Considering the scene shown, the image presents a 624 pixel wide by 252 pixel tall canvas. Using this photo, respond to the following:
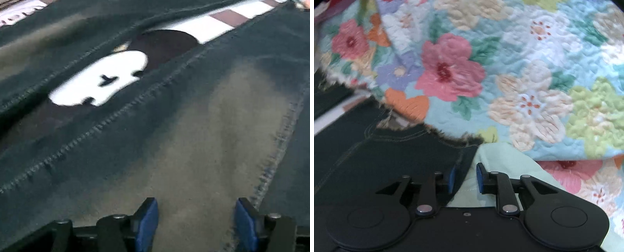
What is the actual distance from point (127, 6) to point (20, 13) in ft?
0.668

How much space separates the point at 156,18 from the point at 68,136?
24.2 centimetres

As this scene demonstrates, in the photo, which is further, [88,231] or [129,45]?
[129,45]

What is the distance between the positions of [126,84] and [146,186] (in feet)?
0.419

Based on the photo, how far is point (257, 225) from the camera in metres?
0.094

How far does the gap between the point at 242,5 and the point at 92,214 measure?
49.5 centimetres

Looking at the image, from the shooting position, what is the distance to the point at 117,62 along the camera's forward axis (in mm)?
294

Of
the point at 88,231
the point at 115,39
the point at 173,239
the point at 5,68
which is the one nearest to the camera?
the point at 88,231

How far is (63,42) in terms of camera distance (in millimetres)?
303

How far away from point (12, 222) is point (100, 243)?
10.0 cm

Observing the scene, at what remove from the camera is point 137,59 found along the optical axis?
0.984 ft

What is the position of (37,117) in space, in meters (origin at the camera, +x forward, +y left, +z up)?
(0.228, 0.111, 0.010)

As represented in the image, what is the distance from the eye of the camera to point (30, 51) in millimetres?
281

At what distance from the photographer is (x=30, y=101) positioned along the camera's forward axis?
0.233 metres

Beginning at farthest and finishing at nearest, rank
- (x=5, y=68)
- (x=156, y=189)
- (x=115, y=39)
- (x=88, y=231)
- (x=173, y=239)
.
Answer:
(x=115, y=39) → (x=5, y=68) → (x=156, y=189) → (x=173, y=239) → (x=88, y=231)

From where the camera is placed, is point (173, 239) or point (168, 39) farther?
point (168, 39)

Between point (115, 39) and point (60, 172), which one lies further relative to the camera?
point (115, 39)

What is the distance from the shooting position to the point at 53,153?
184 millimetres

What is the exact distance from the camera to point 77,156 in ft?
0.606

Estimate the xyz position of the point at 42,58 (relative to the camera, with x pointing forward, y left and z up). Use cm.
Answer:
(28.1, 13.5, 8.0)

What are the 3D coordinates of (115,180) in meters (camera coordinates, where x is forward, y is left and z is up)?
(0.175, 0.028, -0.036)

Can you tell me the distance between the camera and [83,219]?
0.490 ft

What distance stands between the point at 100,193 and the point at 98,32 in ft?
0.766
